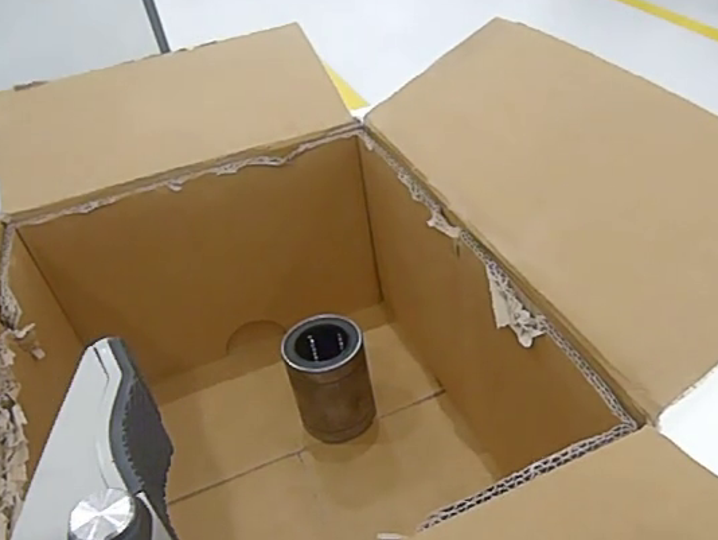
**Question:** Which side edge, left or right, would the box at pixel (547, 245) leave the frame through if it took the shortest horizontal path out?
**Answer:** right

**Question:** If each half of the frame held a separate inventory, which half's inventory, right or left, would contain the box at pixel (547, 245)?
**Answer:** right

